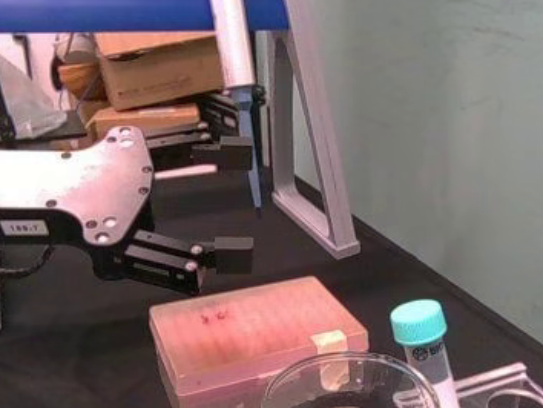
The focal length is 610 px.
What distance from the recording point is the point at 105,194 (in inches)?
11.66

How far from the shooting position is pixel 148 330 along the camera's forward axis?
1.496 ft

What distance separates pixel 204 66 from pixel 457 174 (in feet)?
3.208

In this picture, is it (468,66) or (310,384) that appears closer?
(310,384)

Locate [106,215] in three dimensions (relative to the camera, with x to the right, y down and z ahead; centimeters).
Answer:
(-7.6, 0.6, 28.8)

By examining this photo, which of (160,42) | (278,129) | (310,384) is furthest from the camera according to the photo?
(160,42)

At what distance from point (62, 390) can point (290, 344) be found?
0.158 m

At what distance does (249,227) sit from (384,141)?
2.316 ft

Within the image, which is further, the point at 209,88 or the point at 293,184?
the point at 209,88

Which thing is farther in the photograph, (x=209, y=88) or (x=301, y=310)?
(x=209, y=88)

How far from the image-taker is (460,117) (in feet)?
3.370

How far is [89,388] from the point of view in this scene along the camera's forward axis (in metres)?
0.392

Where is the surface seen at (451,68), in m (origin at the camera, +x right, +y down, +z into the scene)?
(0.307, -0.230, 1.031)

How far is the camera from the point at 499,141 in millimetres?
945

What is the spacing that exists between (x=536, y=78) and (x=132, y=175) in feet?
2.389

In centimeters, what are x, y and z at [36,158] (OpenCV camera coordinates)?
(-11.5, -2.2, 31.0)

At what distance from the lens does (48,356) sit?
427 millimetres

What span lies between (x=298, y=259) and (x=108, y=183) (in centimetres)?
28.7

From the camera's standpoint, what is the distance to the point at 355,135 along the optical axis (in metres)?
1.384

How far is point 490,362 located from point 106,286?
1.043 feet

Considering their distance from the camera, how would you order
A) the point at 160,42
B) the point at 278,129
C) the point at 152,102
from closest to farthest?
the point at 278,129, the point at 160,42, the point at 152,102

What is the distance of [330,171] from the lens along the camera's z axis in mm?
559

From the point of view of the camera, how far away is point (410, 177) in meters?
1.199
